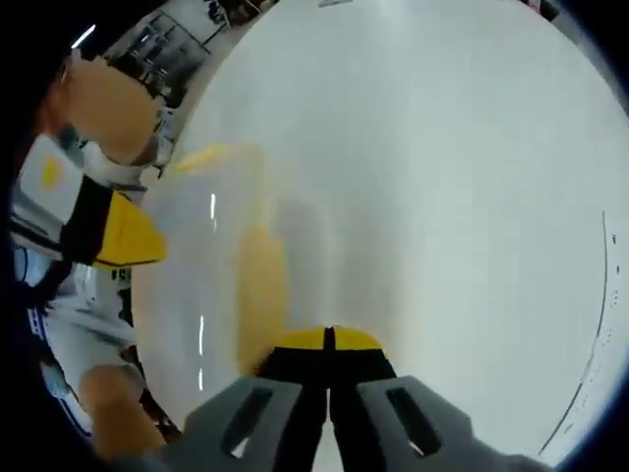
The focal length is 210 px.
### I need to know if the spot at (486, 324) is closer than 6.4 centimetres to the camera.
No.

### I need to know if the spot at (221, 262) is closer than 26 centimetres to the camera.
Yes.

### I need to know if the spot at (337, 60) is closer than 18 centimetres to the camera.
No.

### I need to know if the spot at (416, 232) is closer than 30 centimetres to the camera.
Yes.

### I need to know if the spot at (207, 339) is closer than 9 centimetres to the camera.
No.

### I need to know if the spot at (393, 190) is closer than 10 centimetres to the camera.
No.

